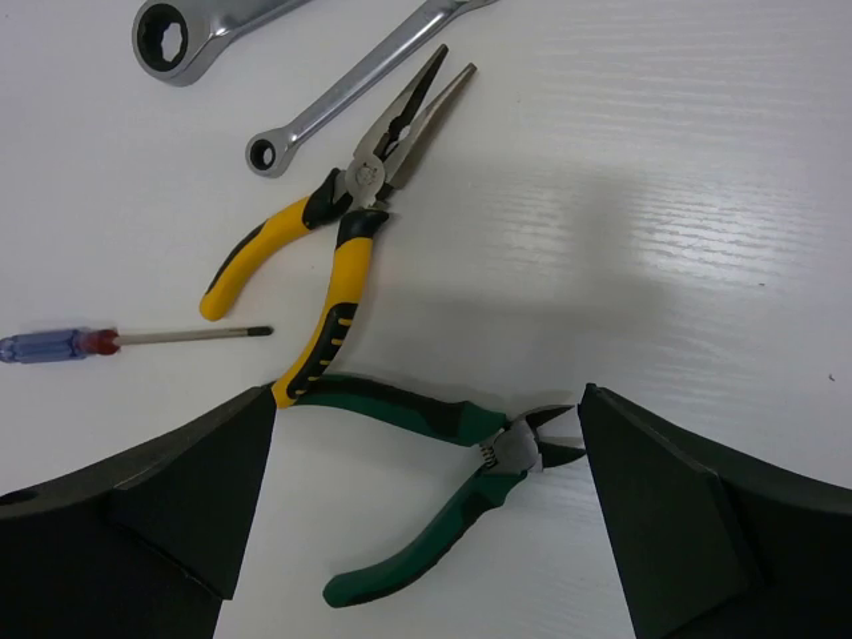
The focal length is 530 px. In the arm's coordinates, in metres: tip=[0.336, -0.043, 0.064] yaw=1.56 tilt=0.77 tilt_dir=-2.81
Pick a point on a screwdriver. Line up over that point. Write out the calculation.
Screwdriver: pixel (67, 345)
Going straight down, the gripper lands at: (483, 352)
Gap right in the picture ≈ -0.223 m
Gap up in the picture ≈ -0.005 m
Picture right, in the arm's axes = (cos(yaw), sin(yaw)) = (cos(1.56), sin(1.56)) = (0.011, 1.000)
Picture up, in the arm's axes = (-sin(yaw), cos(yaw)) = (-1.000, 0.011)
Move = gap right × picture right + gap up × picture up = -0.223 × (0.011, 1.000) + (-0.005) × (-1.000, 0.011) = (0.003, -0.223) m
Target = tip + move = (0.336, -0.043) + (0.003, -0.223) = (0.339, -0.266) m
Length of the move = √(0.003² + (-0.223)²) = 0.223 m
Lined up before moving (within 0.02 m)? 0.223 ≥ 0.02, so no
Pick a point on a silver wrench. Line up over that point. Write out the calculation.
Silver wrench: pixel (270, 152)
Going straight down, the gripper lands at: (483, 352)
Gap right in the picture ≈ -0.097 m
Gap up in the picture ≈ 0.087 m
Picture right, in the arm's axes = (cos(yaw), sin(yaw)) = (cos(1.56), sin(1.56)) = (0.011, 1.000)
Picture up, in the arm's axes = (-sin(yaw), cos(yaw)) = (-1.000, 0.011)
Move = gap right × picture right + gap up × picture up = -0.097 × (0.011, 1.000) + 0.087 × (-1.000, 0.011) = (-0.088, -0.096) m
Target = tip + move = (0.336, -0.043) + (-0.088, -0.096) = (0.248, -0.139) m
Length of the move = √((-0.088)² + (-0.096)²) = 0.130 m
Lined up before moving (within 0.02 m)? 0.130 ≥ 0.02, so no
